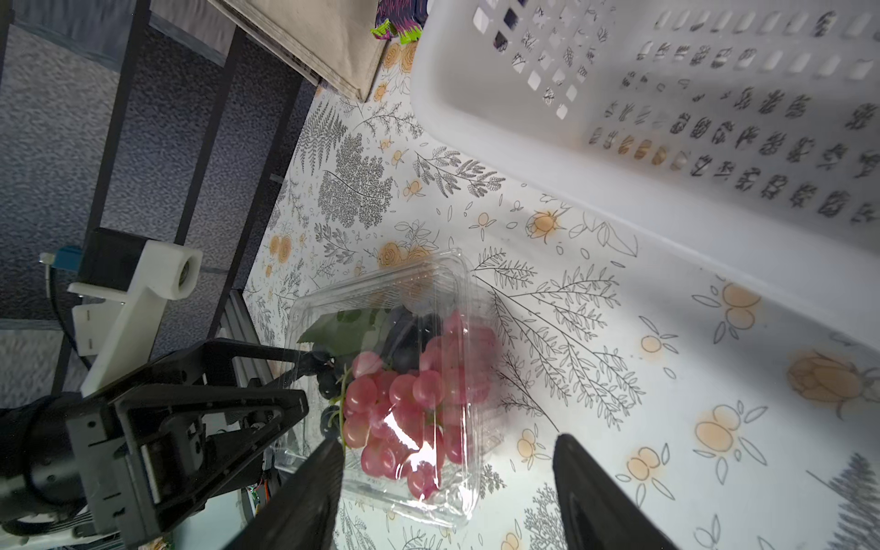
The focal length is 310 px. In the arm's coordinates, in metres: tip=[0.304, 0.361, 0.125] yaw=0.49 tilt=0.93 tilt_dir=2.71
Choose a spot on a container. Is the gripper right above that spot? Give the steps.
Container: pixel (423, 459)
Spot straight below the gripper: (566, 408)
Error right in the picture ≈ -0.057 m
Error up in the picture ≈ -0.023 m
Picture right, in the arm's axes = (cos(yaw), sin(yaw)) = (cos(0.49), sin(0.49)) = (0.882, 0.471)
Picture up, in the arm's axes = (-sin(yaw), cos(yaw)) = (-0.471, 0.882)
Move = error right × picture right + error up × picture up = -0.057 × (0.882, 0.471) + (-0.023) × (-0.471, 0.882) = (-0.039, -0.047) m
New position = tip + move = (0.304, 0.361) + (-0.039, -0.047) = (0.265, 0.314) m
Length of the move = √((-0.039)² + (-0.047)²) = 0.061 m
Lined up (within 0.02 m)? 0.061 ≥ 0.02, so no
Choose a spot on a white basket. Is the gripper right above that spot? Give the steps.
White basket: pixel (566, 107)
Spot straight below the gripper: (566, 408)
Error right in the picture ≈ 0.023 m
Error up in the picture ≈ 0.161 m
Picture right, in the arm's axes = (cos(yaw), sin(yaw)) = (cos(0.49), sin(0.49)) = (0.882, 0.471)
Picture up, in the arm's axes = (-sin(yaw), cos(yaw)) = (-0.471, 0.882)
Move = error right × picture right + error up × picture up = 0.023 × (0.882, 0.471) + 0.161 × (-0.471, 0.882) = (-0.056, 0.153) m
New position = tip + move = (0.304, 0.361) + (-0.056, 0.153) = (0.248, 0.514) m
Length of the move = √((-0.056)² + 0.153²) = 0.163 m
Lined up (within 0.02 m)? 0.163 ≥ 0.02, so no
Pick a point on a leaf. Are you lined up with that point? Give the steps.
Leaf: pixel (750, 448)
Spot straight below the gripper: (566, 408)
Error right in the picture ≈ 0.075 m
Error up in the picture ≈ -0.007 m
Picture right, in the arm's axes = (cos(yaw), sin(yaw)) = (cos(0.49), sin(0.49)) = (0.882, 0.471)
Picture up, in the arm's axes = (-sin(yaw), cos(yaw)) = (-0.471, 0.882)
Move = error right × picture right + error up × picture up = 0.075 × (0.882, 0.471) + (-0.007) × (-0.471, 0.882) = (0.069, 0.029) m
New position = tip + move = (0.304, 0.361) + (0.069, 0.029) = (0.373, 0.390) m
Length of the move = √(0.069² + 0.029²) = 0.075 m
Lined up (within 0.02 m)? 0.075 ≥ 0.02, so no
